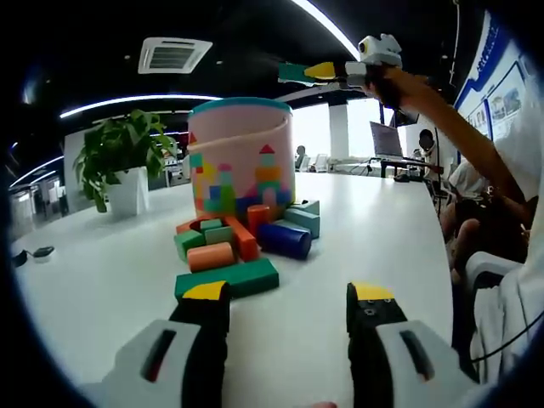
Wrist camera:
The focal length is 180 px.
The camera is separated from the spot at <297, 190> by 0.562m.
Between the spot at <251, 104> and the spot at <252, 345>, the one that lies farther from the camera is the spot at <251, 104>.
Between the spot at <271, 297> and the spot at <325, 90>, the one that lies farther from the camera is the spot at <325, 90>.
